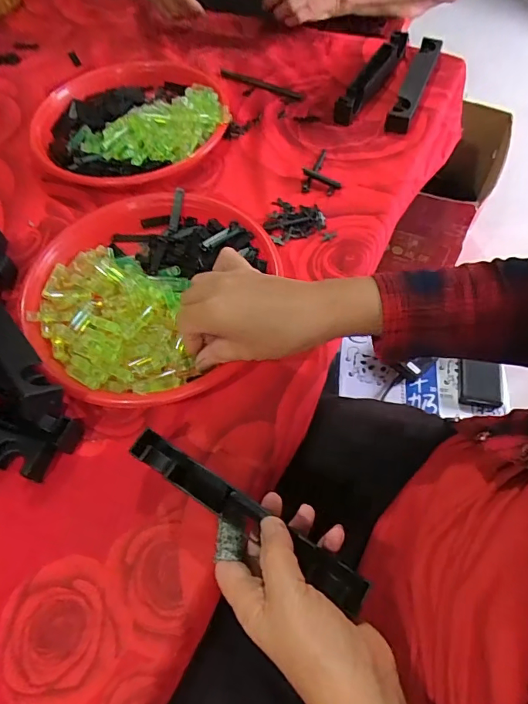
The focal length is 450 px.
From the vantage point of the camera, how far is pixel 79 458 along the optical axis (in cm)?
39.3

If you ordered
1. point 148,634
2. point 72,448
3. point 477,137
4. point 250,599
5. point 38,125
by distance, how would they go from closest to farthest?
point 250,599 → point 148,634 → point 72,448 → point 38,125 → point 477,137

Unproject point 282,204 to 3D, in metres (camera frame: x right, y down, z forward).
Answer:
(0.022, -0.172, 0.533)

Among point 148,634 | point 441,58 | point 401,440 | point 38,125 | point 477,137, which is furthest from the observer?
point 477,137

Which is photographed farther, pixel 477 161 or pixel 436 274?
pixel 477 161

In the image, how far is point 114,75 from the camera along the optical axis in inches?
24.53

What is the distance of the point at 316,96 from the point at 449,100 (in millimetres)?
192

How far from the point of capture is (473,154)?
41.96 inches

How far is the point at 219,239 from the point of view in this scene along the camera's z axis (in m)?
0.478

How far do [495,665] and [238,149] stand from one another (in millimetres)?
569

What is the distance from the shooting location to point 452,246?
3.020 feet

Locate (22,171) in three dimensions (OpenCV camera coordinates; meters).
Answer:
(-0.312, -0.232, 0.586)

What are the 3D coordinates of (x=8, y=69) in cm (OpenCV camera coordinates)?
(-39.6, -44.0, 70.7)

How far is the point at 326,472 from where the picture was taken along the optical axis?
0.436 m

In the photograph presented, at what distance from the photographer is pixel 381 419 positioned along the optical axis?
0.484m

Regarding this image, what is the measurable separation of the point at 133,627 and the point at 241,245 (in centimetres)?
35.0

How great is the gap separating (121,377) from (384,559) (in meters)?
0.265

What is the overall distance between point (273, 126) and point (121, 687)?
0.611 m

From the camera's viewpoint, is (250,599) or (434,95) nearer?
(250,599)

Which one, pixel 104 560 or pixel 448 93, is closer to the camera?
pixel 104 560

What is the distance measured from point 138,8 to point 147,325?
641mm

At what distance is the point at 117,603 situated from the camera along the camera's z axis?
33.8 centimetres

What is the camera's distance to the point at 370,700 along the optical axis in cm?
24.1
